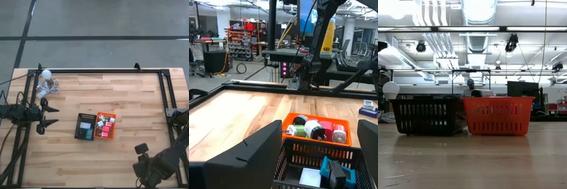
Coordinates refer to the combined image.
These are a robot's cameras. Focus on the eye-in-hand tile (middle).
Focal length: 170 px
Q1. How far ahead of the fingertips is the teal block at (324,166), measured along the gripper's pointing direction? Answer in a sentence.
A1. Along where the gripper points, the separation between its tips and the teal block at (324,166) is 142 mm.

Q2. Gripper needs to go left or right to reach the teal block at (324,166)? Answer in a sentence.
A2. The teal block at (324,166) lies to the gripper's right.

